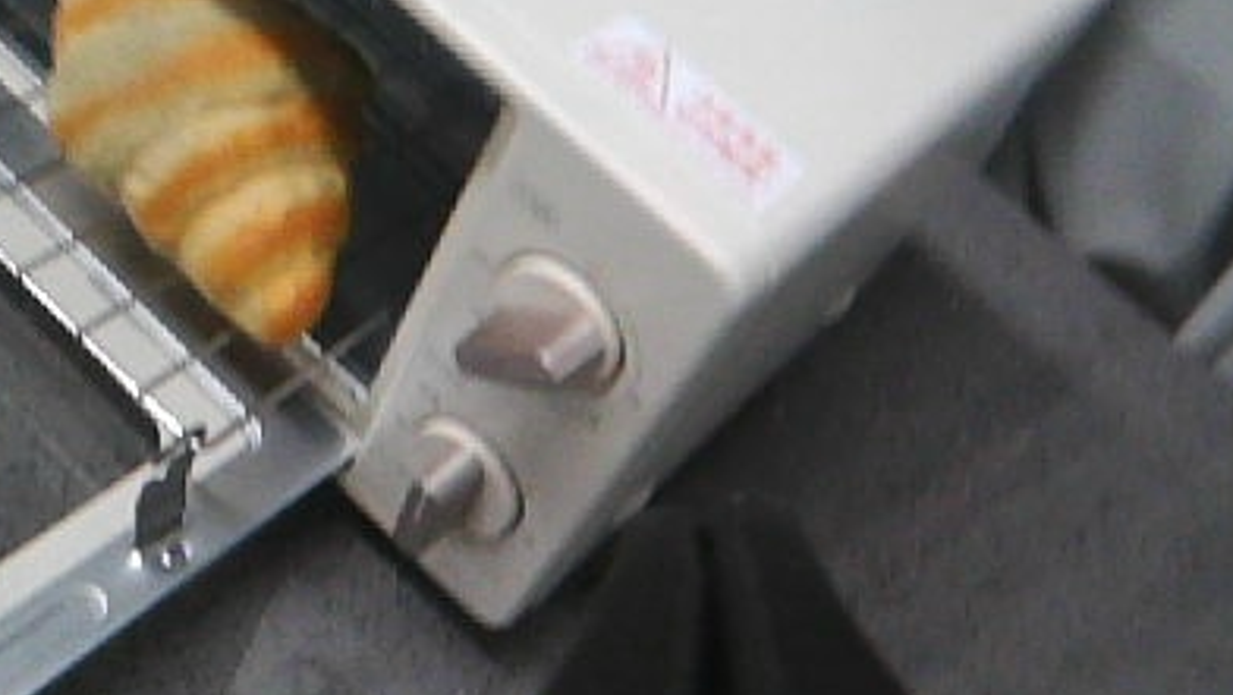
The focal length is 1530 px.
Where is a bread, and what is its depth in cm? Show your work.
Pixel: (206, 102)
Edges: (120, 196), (279, 5)
Size in pixels = √((279 − 120)² + (196 − 5)²) = 249 px
Physical size ≈ 6.4 cm
Distance = focal length × physical size ÷ size in pixels = 1530 × 6.4 ÷ 249 = 39.3 cm
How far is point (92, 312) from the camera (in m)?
0.432
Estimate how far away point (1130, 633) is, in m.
0.564
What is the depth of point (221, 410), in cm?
42.8
